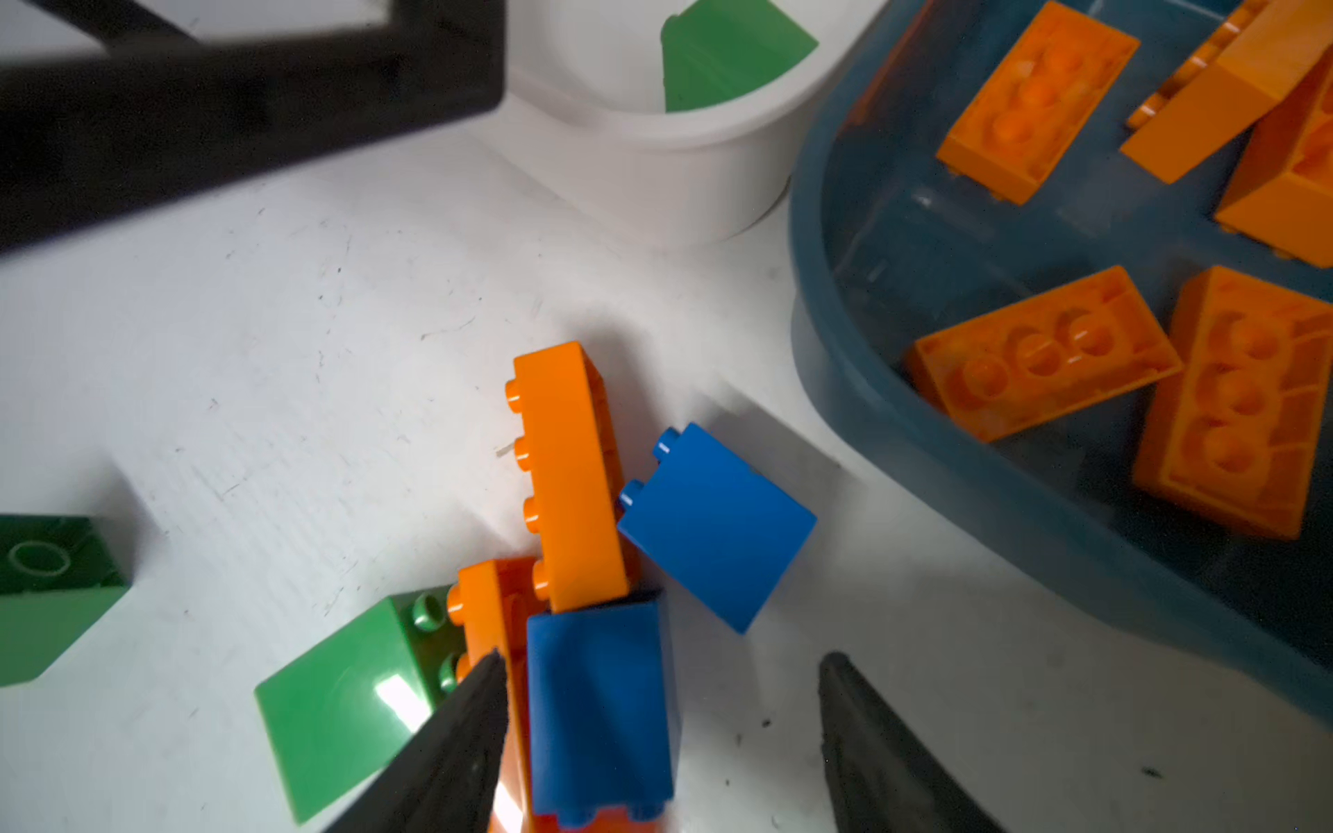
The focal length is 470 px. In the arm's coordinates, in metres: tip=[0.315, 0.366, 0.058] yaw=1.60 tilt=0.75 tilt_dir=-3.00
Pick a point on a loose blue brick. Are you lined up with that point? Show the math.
Loose blue brick: pixel (599, 700)
Going straight down, the gripper lands at: (666, 660)
Error right in the image ≈ -0.015 m
Error up in the image ≈ -0.008 m
Image right, in the arm's axes = (cos(yaw), sin(yaw)) = (cos(1.60), sin(1.60)) = (-0.029, 1.000)
Image up, in the arm's axes = (-sin(yaw), cos(yaw)) = (-1.000, -0.029)
Move = error right × image right + error up × image up = -0.015 × (-0.029, 1.000) + (-0.008) × (-1.000, -0.029) = (0.008, -0.015) m
Goal = tip + move = (0.315, 0.366) + (0.008, -0.015) = (0.323, 0.351) m
Distance to move = √(0.008² + (-0.015)²) = 0.017 m
Lined up (within 0.02 m)? 0.017 < 0.02, so yes
